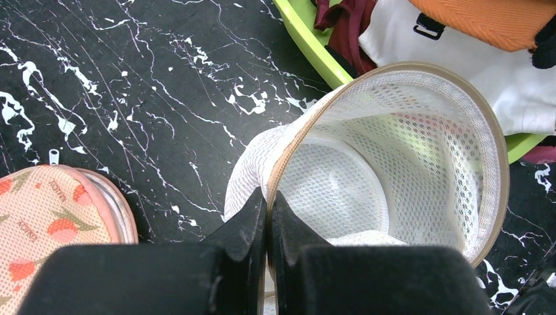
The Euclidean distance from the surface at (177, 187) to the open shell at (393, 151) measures 20 centimetres.
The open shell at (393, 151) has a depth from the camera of 20 centimetres.
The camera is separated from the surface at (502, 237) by 28 centimetres.
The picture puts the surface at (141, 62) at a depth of 30 centimetres.
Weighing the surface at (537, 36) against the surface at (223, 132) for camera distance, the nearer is the surface at (537, 36).
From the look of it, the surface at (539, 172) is 29 centimetres from the camera.
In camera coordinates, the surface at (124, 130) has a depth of 29 centimetres.
